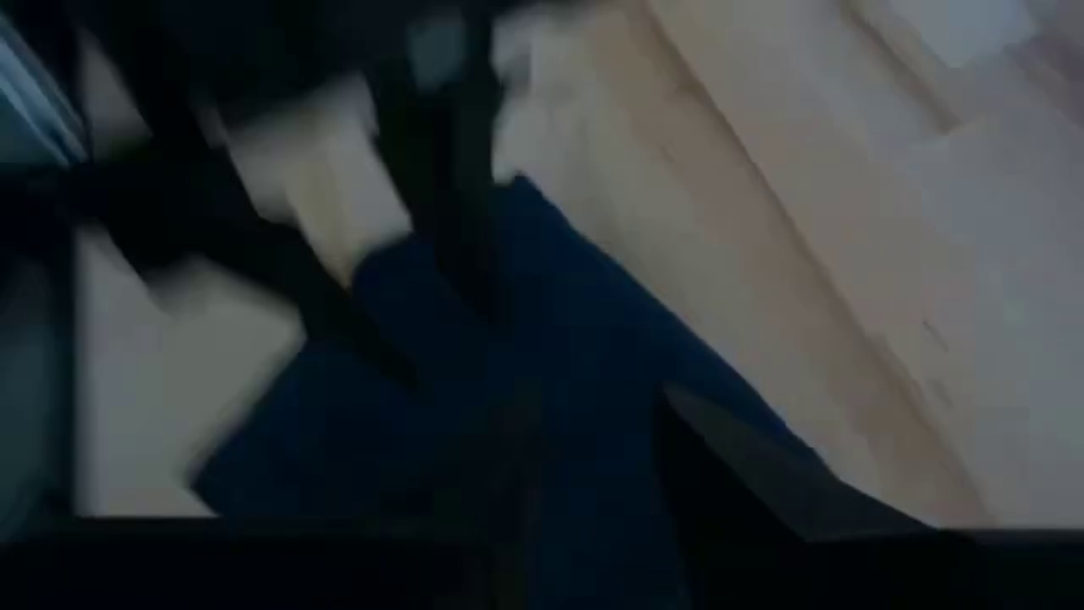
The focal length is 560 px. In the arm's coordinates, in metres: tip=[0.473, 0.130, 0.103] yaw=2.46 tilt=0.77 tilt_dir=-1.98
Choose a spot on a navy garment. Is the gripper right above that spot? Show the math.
Navy garment: at (597, 366)
Spot straight below the gripper: (648, 460)
Offset right in the image ≈ -0.010 m
Offset up in the image ≈ 0.024 m
Image right, in the arm's axes = (cos(yaw), sin(yaw)) = (cos(2.46), sin(2.46)) = (-0.777, 0.630)
Image up, in the arm's axes = (-sin(yaw), cos(yaw)) = (-0.630, -0.777)
Move = offset right × image right + offset up × image up = -0.010 × (-0.777, 0.630) + 0.024 × (-0.630, -0.777) = (-0.007, -0.025) m
Target = tip + move = (0.473, 0.130) + (-0.007, -0.025) = (0.466, 0.105) m
Distance to move = √((-0.007)² + (-0.025)²) = 0.026 m
Lined up (within 0.02 m)? 0.026 ≥ 0.02, so no
